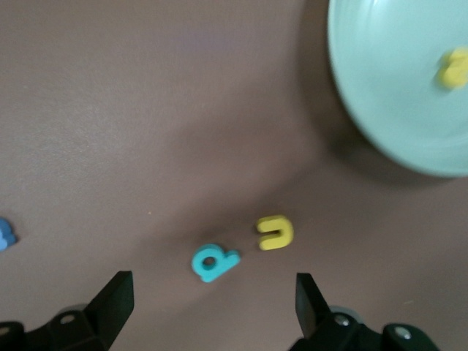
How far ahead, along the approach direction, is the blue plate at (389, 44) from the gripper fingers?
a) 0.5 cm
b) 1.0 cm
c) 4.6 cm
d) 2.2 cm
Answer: c)
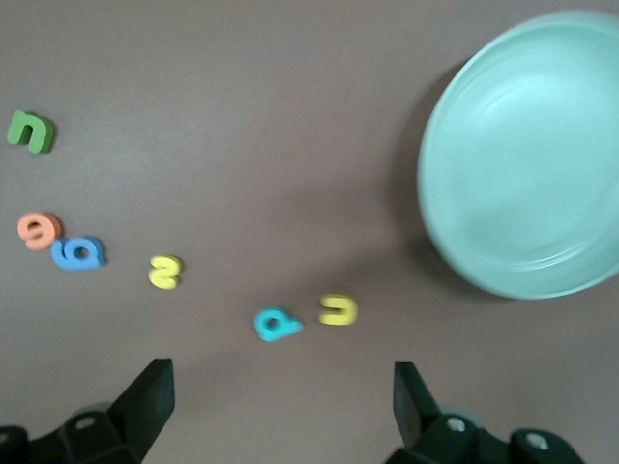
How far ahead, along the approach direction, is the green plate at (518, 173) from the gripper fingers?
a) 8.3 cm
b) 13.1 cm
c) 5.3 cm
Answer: b)
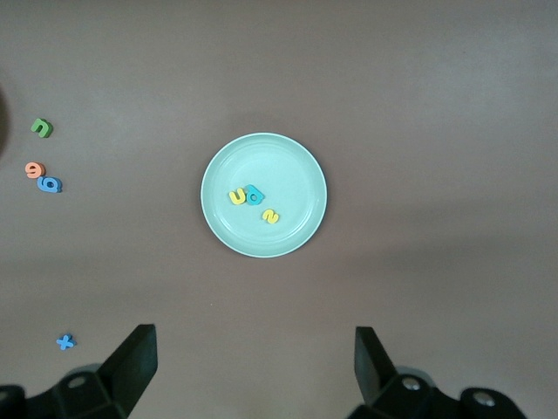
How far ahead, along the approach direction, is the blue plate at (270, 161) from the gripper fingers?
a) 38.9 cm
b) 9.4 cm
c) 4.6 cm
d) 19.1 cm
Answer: a)
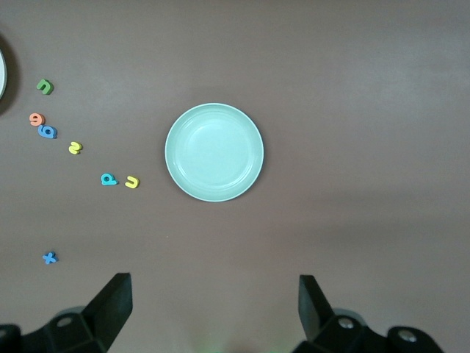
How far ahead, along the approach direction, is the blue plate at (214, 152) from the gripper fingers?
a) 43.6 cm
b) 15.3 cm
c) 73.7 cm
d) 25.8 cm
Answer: a)
